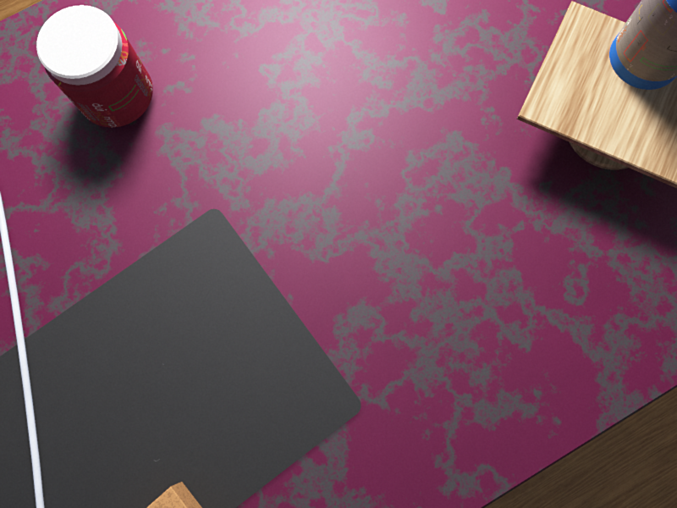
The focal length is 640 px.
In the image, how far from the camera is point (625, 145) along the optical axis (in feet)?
1.81

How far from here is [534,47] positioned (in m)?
0.65

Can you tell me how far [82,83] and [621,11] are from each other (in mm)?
528

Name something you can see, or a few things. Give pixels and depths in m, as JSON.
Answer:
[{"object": "jar", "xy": [95, 66], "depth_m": 0.544}]

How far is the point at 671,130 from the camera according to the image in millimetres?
555

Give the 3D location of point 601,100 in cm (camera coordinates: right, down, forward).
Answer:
(22.9, -13.4, 56.3)

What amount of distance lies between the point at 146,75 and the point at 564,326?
459 millimetres

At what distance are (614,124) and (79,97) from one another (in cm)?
47.0

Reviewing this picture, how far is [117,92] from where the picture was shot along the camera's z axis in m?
0.58

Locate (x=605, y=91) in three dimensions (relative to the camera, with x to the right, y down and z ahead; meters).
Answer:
(0.234, -0.143, 0.565)

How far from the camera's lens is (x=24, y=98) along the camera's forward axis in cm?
64.7

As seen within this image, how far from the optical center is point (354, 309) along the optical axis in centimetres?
59.1

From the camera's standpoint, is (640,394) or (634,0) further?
(634,0)

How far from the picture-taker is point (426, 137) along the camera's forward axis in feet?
2.06

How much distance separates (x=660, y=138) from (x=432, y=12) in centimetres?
25.7

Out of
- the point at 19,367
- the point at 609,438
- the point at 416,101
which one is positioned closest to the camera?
the point at 19,367

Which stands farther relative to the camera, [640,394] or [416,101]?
[416,101]

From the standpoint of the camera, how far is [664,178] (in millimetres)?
546
